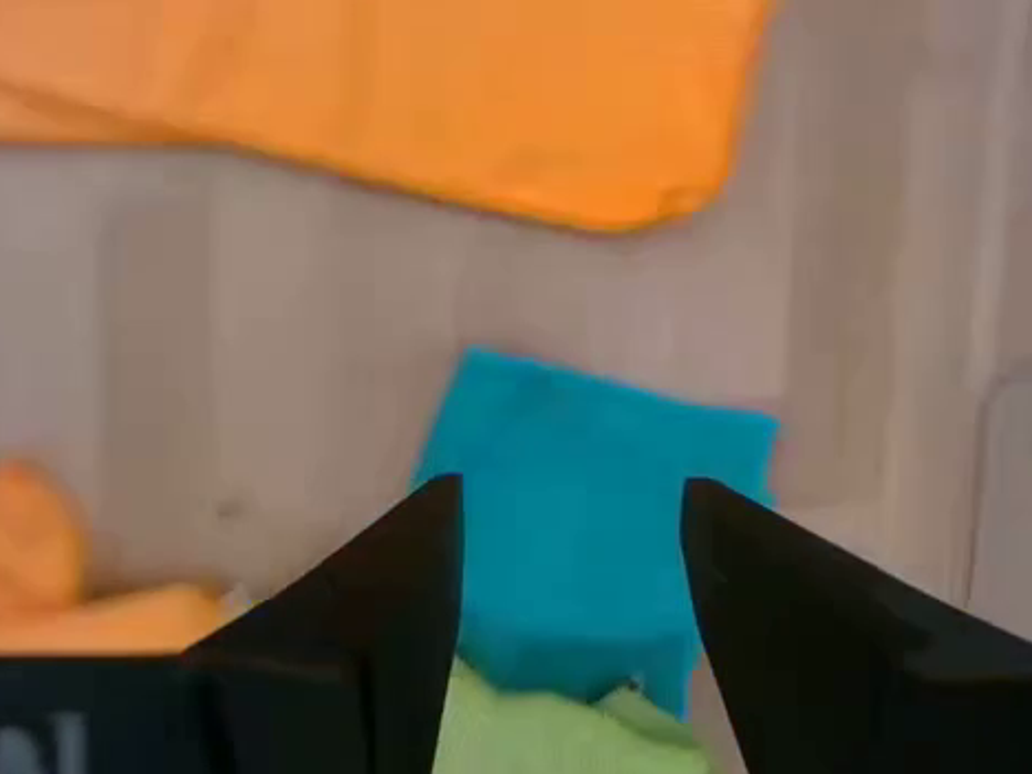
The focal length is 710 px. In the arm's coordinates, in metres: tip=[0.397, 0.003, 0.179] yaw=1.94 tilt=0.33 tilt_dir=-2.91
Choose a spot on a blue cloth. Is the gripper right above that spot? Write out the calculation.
Blue cloth: at (572, 450)
Going straight down, the gripper lands at: (520, 427)
Error right in the picture ≈ 0.021 m
Error up in the picture ≈ -0.009 m
Picture right, in the arm's axes = (cos(yaw), sin(yaw)) = (cos(1.94), sin(1.94)) = (-0.361, 0.933)
Picture up, in the arm's axes = (-sin(yaw), cos(yaw)) = (-0.933, -0.361)
Move = error right · picture right + error up · picture up = 0.021 · (-0.361, 0.933) + (-0.009) · (-0.933, -0.361) = (0.001, 0.023) m
Goal = tip + move = (0.397, 0.003) + (0.001, 0.023) = (0.398, 0.026) m
Distance to move = √(0.001² + 0.023²) = 0.023 m
Lined up (within 0.02 m)? 0.023 ≥ 0.02, so no
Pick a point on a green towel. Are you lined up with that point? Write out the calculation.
Green towel: at (528, 742)
Going straight down, the gripper lands at: (520, 427)
Error right in the picture ≈ 0.001 m
Error up in the picture ≈ -0.106 m
Picture right, in the arm's axes = (cos(yaw), sin(yaw)) = (cos(1.94), sin(1.94)) = (-0.361, 0.933)
Picture up, in the arm's axes = (-sin(yaw), cos(yaw)) = (-0.933, -0.361)
Move = error right · picture right + error up · picture up = 0.001 · (-0.361, 0.933) + (-0.106) · (-0.933, -0.361) = (0.099, 0.039) m
Goal = tip + move = (0.397, 0.003) + (0.099, 0.039) = (0.496, 0.042) m
Distance to move = √(0.099² + 0.039²) = 0.106 m
Lined up (within 0.02 m)? 0.106 ≥ 0.02, so no
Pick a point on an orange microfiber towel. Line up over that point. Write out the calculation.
Orange microfiber towel: at (539, 109)
Going straight down, the gripper lands at: (520, 427)
Error right in the picture ≈ 0.007 m
Error up in the picture ≈ 0.127 m
Picture right, in the arm's axes = (cos(yaw), sin(yaw)) = (cos(1.94), sin(1.94)) = (-0.361, 0.933)
Picture up, in the arm's axes = (-sin(yaw), cos(yaw)) = (-0.933, -0.361)
Move = error right · picture right + error up · picture up = 0.007 · (-0.361, 0.933) + 0.127 · (-0.933, -0.361) = (-0.121, -0.039) m
Goal = tip + move = (0.397, 0.003) + (-0.121, -0.039) = (0.276, -0.036) m
Distance to move = √((-0.121)² + (-0.039)²) = 0.127 m
Lined up to begin with (within 0.02 m)? 0.127 ≥ 0.02, so no
